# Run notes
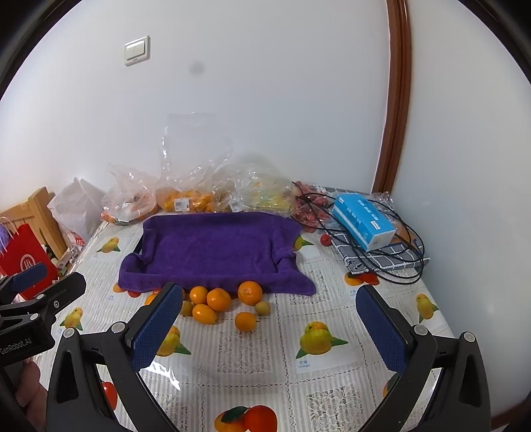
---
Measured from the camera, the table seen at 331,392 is 0.204 meters away.
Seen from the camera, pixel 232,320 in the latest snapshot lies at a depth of 0.308 meters.
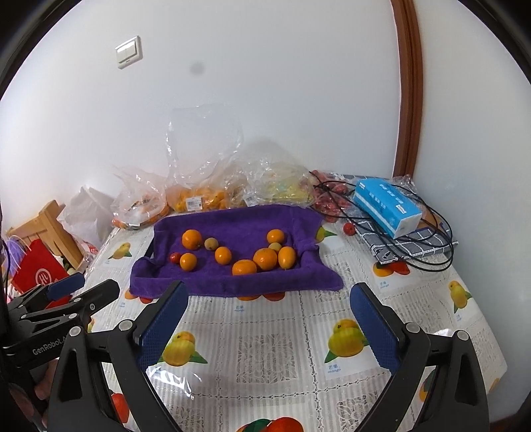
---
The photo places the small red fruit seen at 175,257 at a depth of 0.376 meters.
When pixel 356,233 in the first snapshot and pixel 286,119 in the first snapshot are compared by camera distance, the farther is pixel 286,119 in the first snapshot.
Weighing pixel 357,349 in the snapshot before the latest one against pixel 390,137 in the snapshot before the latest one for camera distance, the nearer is pixel 357,349 in the snapshot before the latest one.
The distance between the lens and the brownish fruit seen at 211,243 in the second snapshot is 0.400 meters.
